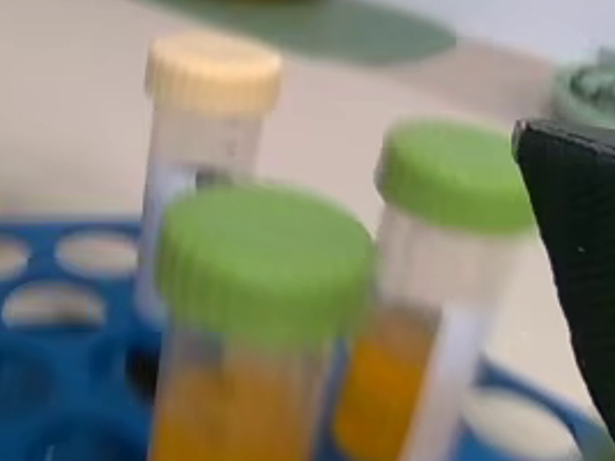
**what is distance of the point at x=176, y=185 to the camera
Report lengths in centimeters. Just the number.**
22.9

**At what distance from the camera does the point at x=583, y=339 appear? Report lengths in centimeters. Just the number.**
9.6

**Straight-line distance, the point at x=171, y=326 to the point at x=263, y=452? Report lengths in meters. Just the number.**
0.025

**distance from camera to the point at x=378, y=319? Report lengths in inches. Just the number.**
8.0

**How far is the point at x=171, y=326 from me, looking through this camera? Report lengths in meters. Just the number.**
0.148

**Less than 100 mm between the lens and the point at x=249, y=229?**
no

